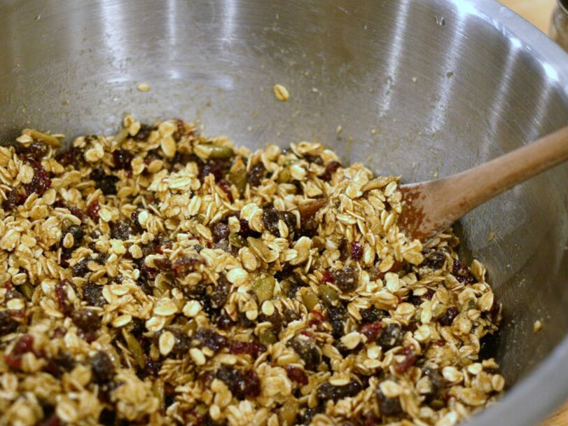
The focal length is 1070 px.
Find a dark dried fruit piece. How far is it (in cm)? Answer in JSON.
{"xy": [337, 391], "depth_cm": 31.6}
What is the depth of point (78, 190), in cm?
38.5
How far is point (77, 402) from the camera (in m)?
0.286
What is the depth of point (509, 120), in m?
0.353
